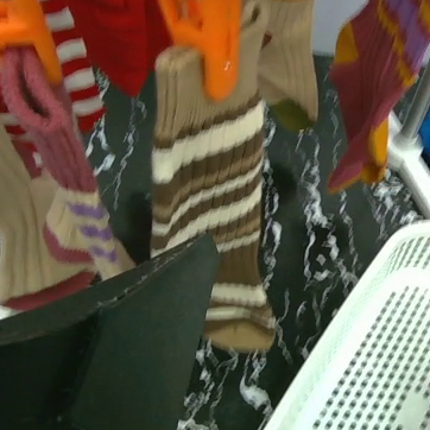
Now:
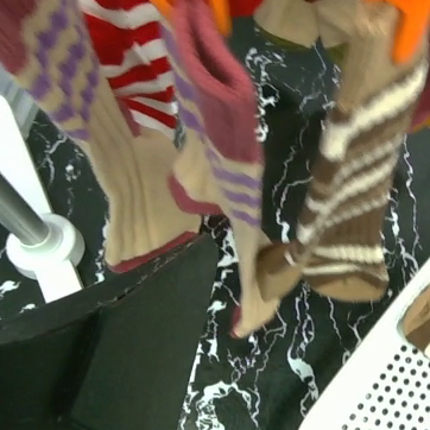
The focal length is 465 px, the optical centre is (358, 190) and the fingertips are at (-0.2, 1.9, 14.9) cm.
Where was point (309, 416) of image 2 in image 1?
out of view
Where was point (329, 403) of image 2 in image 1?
[284, 420]
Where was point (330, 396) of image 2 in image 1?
[284, 412]
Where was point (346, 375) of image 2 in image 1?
[299, 393]
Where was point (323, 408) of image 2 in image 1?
[278, 424]
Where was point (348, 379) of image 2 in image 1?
[302, 398]
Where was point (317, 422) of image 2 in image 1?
out of view
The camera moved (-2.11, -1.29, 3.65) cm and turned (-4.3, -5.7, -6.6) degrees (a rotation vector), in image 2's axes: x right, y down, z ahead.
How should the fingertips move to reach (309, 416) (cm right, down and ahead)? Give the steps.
In image 1: out of view, so can't triangulate
Estimated depth: about 35.4 cm
Right of the camera = (x - centre x) * depth / focal length = (309 - 358) * 35.4 / 465 = -3.7 cm
Down from the camera = (y - centre y) * depth / focal length = (416 - 190) * 35.4 / 465 = 17.2 cm
From the fingertips = (right, down, depth) - fingertips = (-3.7, 17.2, 35.4) - (-0.2, 1.9, 14.9) = (-3.5, 15.3, 20.5) cm
Between the fingers? no
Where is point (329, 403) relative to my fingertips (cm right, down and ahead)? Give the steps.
In image 1: (284, 420)
Lens distortion: small
With the camera's turn undone = (284, 420) rotated by (4.3, 5.7, 6.6) degrees = (310, 369)
Shift in y = 369 - 403 = -34 px
Pixels from centre = 369 - 190 = 179 px
Depth = (focal length * move down - pixels from centre * move ahead) / shift = (465 * (-1.29) - 179 * 3.65) / (-34) = (-599.85 - 653.35) / (-34) = -1253.2 / (-34) = 36.9 cm
Right of the camera = (x - centre x) * depth / focal length = (329 - 358) * 36.9 / 465 = -2.3 cm
Down from the camera = (y - centre y) * depth / focal length = (403 - 190) * 36.9 / 465 = 16.9 cm
From the fingertips = (right, down, depth) - fingertips = (-2.3, 16.9, 36.9) - (-0.2, 1.9, 14.9) = (-2.1, 15.0, 22.0) cm
Between the fingers? no
